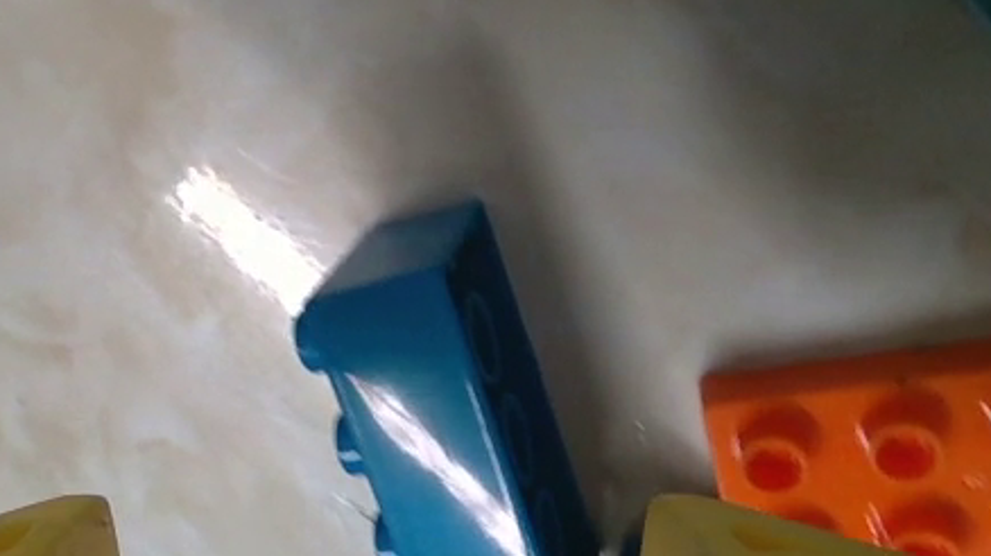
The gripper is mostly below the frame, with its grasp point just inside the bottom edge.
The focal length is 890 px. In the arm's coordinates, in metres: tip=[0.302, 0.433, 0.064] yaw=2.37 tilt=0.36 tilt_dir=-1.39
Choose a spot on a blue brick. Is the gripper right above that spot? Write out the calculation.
Blue brick: pixel (451, 478)
Where the gripper would land: (425, 446)
Error right in the picture ≈ 0.004 m
Error up in the picture ≈ -0.004 m
Picture right, in the arm's axes = (cos(yaw), sin(yaw)) = (cos(2.37), sin(2.37)) = (-0.717, 0.697)
Picture up, in the arm's axes = (-sin(yaw), cos(yaw)) = (-0.697, -0.717)
Move = error right * picture right + error up * picture up = 0.004 * (-0.717, 0.697) + (-0.004) * (-0.697, -0.717) = (0.000, 0.006) m
Target = tip + move = (0.302, 0.433) + (0.000, 0.006) = (0.302, 0.439) m
Distance to move = sqrt(0.000^2 + 0.006^2) = 0.006 m
Lined up (within 0.02 m)? 0.006 < 0.02, so yes
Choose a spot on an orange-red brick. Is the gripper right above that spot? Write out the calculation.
Orange-red brick: pixel (906, 457)
Where the gripper would land: (425, 446)
Error right in the picture ≈ 0.060 m
Error up in the picture ≈ -0.004 m
Picture right, in the arm's axes = (cos(yaw), sin(yaw)) = (cos(2.37), sin(2.37)) = (-0.717, 0.697)
Picture up, in the arm's axes = (-sin(yaw), cos(yaw)) = (-0.697, -0.717)
Move = error right * picture right + error up * picture up = 0.060 * (-0.717, 0.697) + (-0.004) * (-0.697, -0.717) = (-0.040, 0.045) m
Target = tip + move = (0.302, 0.433) + (-0.040, 0.045) = (0.262, 0.478) m
Distance to move = sqrt((-0.040)^2 + 0.045^2) = 0.060 m
Lined up (within 0.02 m)? 0.060 >= 0.02, so no
